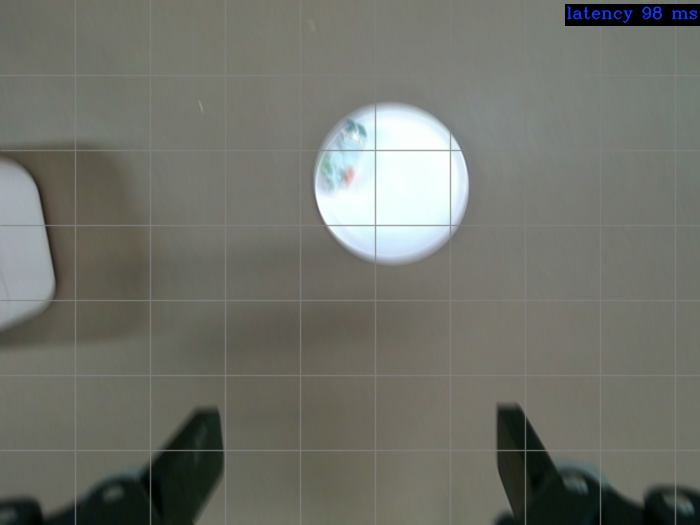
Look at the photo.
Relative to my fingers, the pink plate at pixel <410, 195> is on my right.
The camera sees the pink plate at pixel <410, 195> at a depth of 57.9 centimetres.
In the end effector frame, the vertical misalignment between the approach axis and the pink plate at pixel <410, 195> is 7.4 centimetres up.
